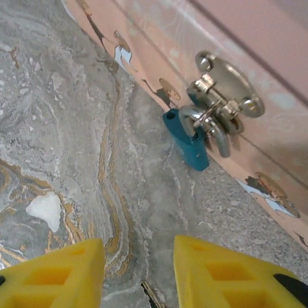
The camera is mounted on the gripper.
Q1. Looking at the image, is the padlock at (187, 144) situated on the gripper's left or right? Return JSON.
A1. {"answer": "right"}

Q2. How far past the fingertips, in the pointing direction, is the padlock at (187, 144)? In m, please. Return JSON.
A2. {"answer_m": 0.032}

